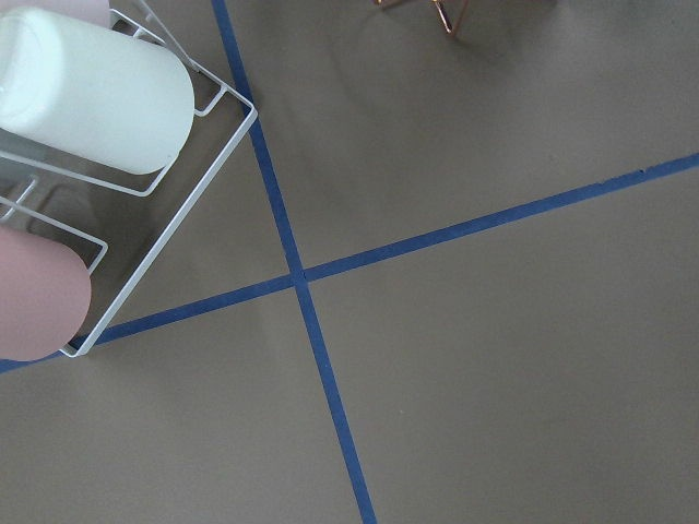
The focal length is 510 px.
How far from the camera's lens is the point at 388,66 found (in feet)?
1.27

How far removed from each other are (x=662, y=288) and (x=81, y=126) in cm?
39.4

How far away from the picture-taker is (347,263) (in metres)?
0.38

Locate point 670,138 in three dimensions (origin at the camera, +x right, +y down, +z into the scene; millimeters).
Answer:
(239, -95, 379)

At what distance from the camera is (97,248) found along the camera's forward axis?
390 mm

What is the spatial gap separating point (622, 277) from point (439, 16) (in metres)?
0.24

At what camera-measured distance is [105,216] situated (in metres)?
0.39

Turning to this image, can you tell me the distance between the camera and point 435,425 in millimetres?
378

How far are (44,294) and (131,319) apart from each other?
0.09 m

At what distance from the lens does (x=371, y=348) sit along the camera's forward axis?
382 millimetres

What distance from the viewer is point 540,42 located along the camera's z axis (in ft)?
1.26

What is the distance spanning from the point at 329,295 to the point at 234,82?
0.587 feet

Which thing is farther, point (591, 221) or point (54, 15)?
point (591, 221)

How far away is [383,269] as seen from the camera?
383 millimetres

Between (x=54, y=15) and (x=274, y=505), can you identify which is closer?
(x=54, y=15)

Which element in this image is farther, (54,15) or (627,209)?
(627,209)

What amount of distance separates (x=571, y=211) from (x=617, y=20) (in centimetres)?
15.0

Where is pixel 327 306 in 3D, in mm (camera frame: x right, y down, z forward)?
(-17, 31, 384)

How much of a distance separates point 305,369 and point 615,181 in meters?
0.27

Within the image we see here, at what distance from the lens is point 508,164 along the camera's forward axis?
1.254 feet

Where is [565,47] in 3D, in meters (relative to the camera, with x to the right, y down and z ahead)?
(0.163, -0.165, 0.383)
